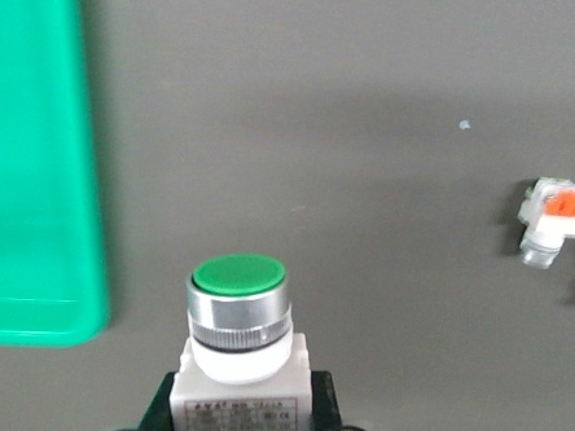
Q: So which is further, the surface at (26, 356) or the surface at (541, 146)?
A: the surface at (26, 356)
Q: Please report how much more distance separates the camera from the surface at (248, 123) than from the surface at (205, 269).
A: 21.8 centimetres
Q: From this vantage point, how far off is the surface at (321, 71)?
A: 34.2 centimetres
Q: how far away is the surface at (197, 227) from the camera in this shot
A: 38.8 centimetres
Q: How far from the camera would you say the surface at (78, 42) is?
A: 30.9 centimetres
